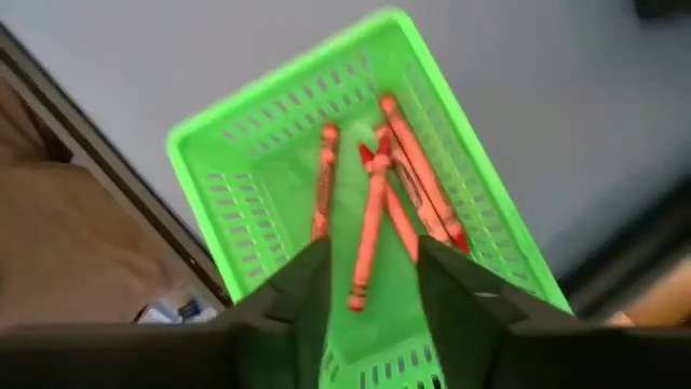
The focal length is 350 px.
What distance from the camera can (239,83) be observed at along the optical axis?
0.681ft

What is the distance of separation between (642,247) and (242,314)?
0.190 m

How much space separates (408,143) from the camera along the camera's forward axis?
18.5cm

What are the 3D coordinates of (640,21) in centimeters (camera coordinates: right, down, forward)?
(14.6, -8.5, 17.3)

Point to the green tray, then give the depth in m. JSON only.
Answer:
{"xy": [221, 141], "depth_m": 0.166}

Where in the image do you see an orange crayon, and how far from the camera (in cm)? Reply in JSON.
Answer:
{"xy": [365, 243], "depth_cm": 18.6}

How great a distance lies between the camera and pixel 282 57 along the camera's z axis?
20.3 centimetres

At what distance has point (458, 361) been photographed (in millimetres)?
80

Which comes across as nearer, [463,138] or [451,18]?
[463,138]

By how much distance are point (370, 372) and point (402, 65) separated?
0.151 metres

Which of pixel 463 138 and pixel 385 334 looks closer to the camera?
pixel 463 138

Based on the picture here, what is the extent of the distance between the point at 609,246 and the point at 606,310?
0.106ft

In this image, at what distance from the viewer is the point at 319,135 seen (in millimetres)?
197

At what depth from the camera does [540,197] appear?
185 millimetres

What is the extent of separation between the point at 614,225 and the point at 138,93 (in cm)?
28.1

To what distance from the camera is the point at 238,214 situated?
0.556 ft

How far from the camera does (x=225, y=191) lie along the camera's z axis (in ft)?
0.547

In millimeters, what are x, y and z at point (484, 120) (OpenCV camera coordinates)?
(74, -38, 188)

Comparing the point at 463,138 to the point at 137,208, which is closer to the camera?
the point at 463,138
